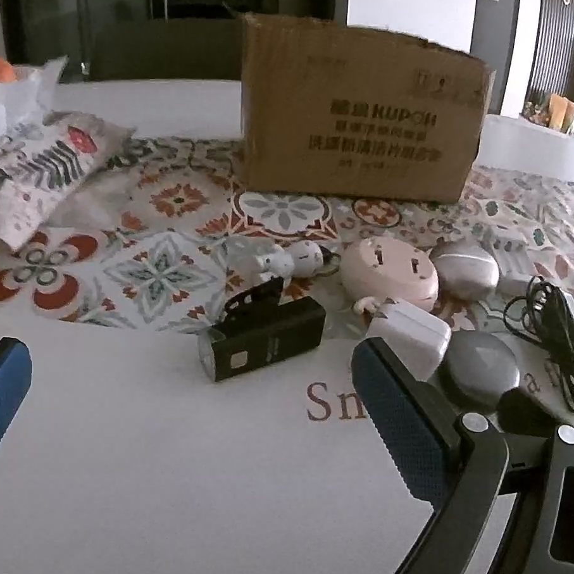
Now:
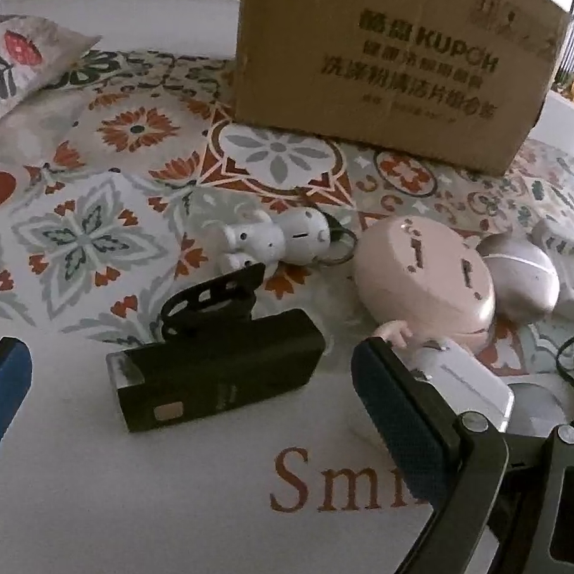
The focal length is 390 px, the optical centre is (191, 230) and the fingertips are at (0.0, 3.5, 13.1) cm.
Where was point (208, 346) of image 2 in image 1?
[256, 319]
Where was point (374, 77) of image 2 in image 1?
[345, 146]
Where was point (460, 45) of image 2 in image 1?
[405, 112]
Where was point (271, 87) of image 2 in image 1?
[273, 163]
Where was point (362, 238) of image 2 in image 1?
[343, 255]
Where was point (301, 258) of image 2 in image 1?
[305, 272]
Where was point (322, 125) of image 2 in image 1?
[312, 186]
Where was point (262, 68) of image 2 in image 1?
[266, 150]
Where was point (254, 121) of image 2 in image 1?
[262, 188]
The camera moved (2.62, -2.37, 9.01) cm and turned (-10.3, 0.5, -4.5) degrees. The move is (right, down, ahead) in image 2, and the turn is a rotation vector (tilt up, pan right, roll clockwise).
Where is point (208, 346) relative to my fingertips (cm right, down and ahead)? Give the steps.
Same point in image 1: (256, 319)
Lens distortion: small
With the camera's turn undone = (256, 319) rotated by (10.3, -0.5, 4.5) degrees = (247, 252)
Parallax in y = 252 − 346 = -94 px
Pixels from centre = 252 − 230 = 22 px
Depth = (focal length × move down − pixels from centre × move ahead) ÷ parallax = (390 × (-2.37) − 22 × 9.01) ÷ (-94) = (-924.3 − 198.22) ÷ (-94) = -1122.52 ÷ (-94) = 11.9 cm
Right of the camera ≈ 0.5 cm
Down from the camera ≈ 3.7 cm
From the fingertips = (right, down, depth) − fingertips = (0.5, 3.7, 11.9) − (0.0, 3.5, 13.1) = (0.5, 0.2, -1.2) cm
Is that point where the fingertips would close? yes
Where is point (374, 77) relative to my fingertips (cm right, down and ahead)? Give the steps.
Same point in image 1: (345, 146)
Lens distortion: too large to triangulate
Depth ≈ 20.1 cm
Right of the camera ≈ 10.9 cm
Down from the camera ≈ -9.1 cm
From the fingertips = (right, down, depth) − fingertips = (10.9, -9.1, 20.1) − (0.0, 3.5, 13.1) = (10.9, -12.6, 7.0) cm
Is that point where the fingertips would close? no
